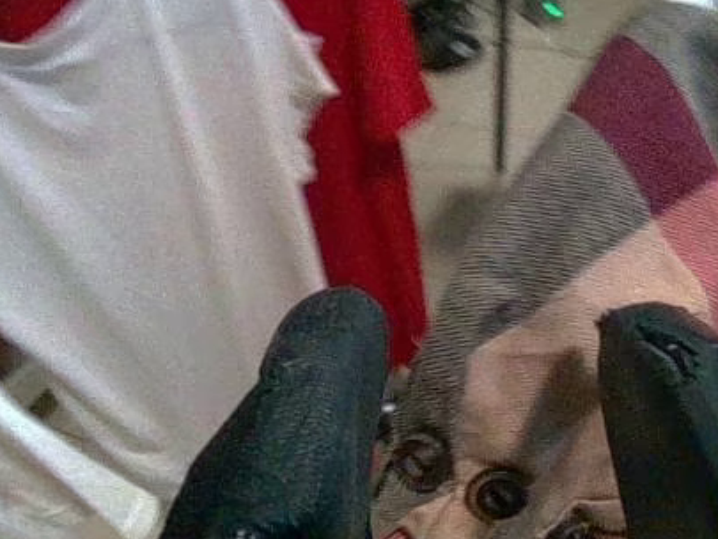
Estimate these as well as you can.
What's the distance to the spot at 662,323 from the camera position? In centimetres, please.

Somewhere near 8.4 cm.

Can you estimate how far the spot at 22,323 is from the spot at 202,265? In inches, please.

About 6.9 in apart.

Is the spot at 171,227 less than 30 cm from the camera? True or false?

False

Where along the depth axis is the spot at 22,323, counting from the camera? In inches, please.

About 28.4 in.

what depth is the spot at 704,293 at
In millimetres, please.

That's 120 mm.

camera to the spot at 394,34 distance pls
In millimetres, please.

The spot at 394,34 sits about 759 mm away.

